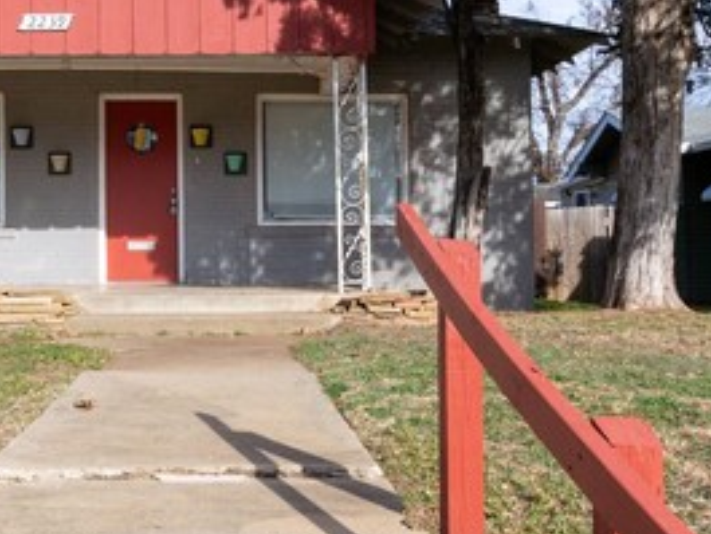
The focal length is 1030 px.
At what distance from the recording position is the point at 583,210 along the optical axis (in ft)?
66.2

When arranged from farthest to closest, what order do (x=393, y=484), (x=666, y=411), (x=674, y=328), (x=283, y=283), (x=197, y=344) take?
(x=283, y=283) > (x=674, y=328) > (x=197, y=344) > (x=666, y=411) > (x=393, y=484)

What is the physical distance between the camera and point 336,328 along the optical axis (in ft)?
31.4

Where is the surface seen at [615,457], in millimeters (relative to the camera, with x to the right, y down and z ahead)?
(491, 369, 2058)

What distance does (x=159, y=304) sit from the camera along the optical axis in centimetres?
1017

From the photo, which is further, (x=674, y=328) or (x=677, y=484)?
(x=674, y=328)

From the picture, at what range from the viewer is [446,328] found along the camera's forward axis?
327cm

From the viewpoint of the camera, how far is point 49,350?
725 cm

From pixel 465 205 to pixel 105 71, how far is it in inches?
181

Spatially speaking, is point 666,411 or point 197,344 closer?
point 666,411

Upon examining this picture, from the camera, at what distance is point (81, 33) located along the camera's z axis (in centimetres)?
1029

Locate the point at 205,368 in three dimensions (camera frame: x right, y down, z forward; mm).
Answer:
(-933, 632, 6279)

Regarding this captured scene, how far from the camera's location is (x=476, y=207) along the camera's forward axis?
12.8 metres

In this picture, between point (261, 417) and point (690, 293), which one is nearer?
point (261, 417)

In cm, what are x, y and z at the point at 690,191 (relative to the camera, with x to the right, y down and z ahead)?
(618, -137, 2059)

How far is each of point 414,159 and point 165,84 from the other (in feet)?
10.3

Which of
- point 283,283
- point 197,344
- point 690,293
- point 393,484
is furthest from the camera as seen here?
point 690,293

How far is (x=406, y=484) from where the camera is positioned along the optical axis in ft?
13.3

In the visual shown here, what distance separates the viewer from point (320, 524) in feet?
10.4

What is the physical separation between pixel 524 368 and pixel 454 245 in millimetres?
903

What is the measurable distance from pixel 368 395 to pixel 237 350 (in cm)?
208

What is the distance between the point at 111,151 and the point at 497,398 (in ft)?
25.3

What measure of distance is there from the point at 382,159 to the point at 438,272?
9.77 meters
